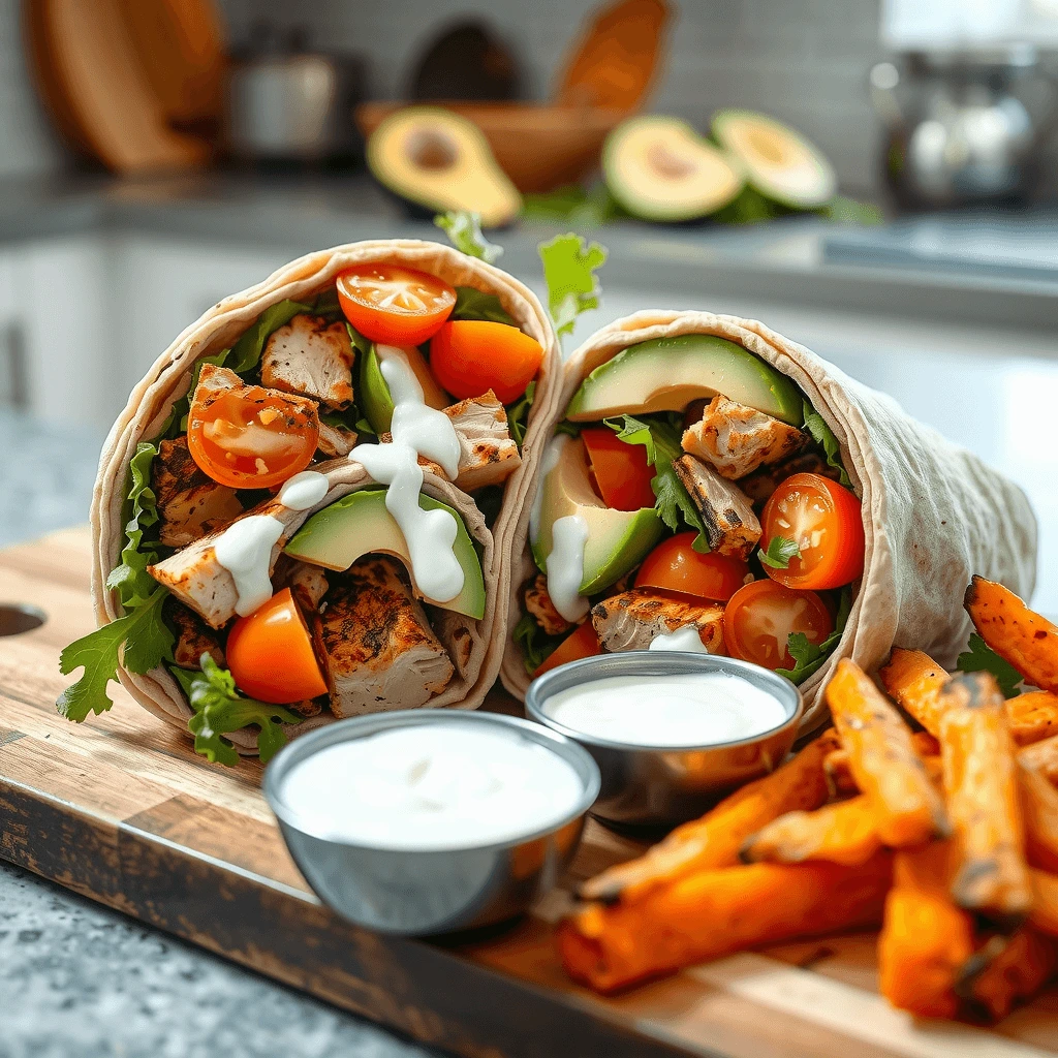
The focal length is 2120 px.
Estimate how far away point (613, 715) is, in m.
0.504
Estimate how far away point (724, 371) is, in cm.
55.6
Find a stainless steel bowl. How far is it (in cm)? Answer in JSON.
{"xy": [430, 871], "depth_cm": 44.1}
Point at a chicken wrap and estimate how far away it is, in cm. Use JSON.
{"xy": [747, 510], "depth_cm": 55.6}
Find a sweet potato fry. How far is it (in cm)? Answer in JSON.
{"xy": [719, 916], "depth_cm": 44.8}
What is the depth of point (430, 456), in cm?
55.0
